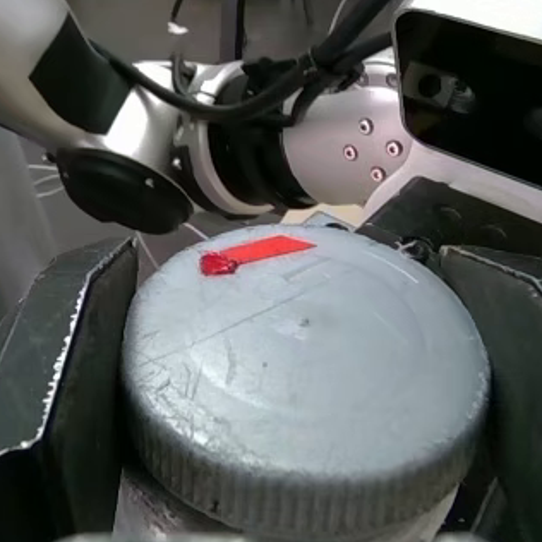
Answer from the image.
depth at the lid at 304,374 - 76 millimetres.
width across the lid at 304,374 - 45 millimetres.
